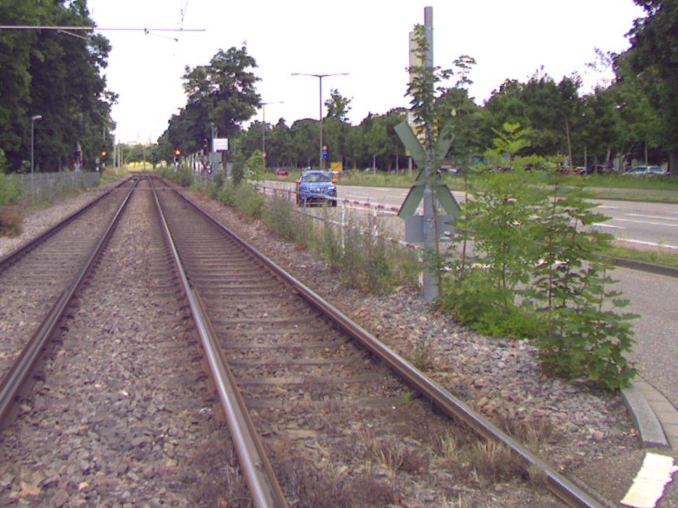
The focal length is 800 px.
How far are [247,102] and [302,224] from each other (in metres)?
57.7

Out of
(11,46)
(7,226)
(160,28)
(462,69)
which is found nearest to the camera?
(462,69)

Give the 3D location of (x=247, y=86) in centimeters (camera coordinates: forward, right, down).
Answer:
(7332, -840, -1476)

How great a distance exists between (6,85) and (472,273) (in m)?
35.4

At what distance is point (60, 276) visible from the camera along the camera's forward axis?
12179mm

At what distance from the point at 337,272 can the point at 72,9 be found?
4500cm

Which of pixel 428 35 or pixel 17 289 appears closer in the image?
pixel 428 35

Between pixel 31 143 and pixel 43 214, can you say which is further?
pixel 31 143

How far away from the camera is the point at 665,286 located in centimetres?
1183

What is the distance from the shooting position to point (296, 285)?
35.0 ft

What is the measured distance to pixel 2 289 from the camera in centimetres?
1054

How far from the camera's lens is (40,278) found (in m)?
11.9

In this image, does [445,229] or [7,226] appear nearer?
[445,229]

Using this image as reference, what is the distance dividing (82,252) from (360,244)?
23.4 feet

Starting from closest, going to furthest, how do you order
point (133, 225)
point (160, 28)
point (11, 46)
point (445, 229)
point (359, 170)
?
point (445, 229) < point (133, 225) < point (160, 28) < point (11, 46) < point (359, 170)

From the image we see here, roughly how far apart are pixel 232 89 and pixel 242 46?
177 inches

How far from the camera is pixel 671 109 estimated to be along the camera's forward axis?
206ft

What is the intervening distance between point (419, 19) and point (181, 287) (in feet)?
14.8

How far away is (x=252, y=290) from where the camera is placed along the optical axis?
10955 mm

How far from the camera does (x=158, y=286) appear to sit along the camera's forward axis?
36.9 feet

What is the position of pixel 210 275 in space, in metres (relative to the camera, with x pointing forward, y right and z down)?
(12.70, -2.04, 0.34)

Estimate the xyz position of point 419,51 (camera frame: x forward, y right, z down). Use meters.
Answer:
(9.28, 0.89, -2.21)

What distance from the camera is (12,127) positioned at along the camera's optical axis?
46054 mm
